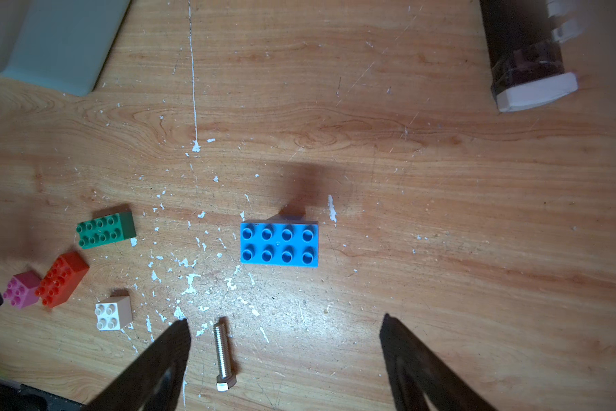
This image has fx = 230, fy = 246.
Check the distance from my fingertips to the wide blue lego brick located at (284, 243). I need it in centimeters. Reply in plain English.
Straight-line range from the fingertips to the wide blue lego brick located at (284, 243): 9 centimetres.

How much more must the gripper move forward for its fingers to be level with the green eight-stud brick located at (111, 228)? I need it in centimeters. Use a full sentence.
Moving straight along its axis, the tool tip reaches the level of the green eight-stud brick located at (111, 228) after 17 centimetres.

Is the green eight-stud brick located at (111, 228) right of the gripper or left of it? Use a full sentence.
The green eight-stud brick located at (111, 228) is positioned to the gripper's left.

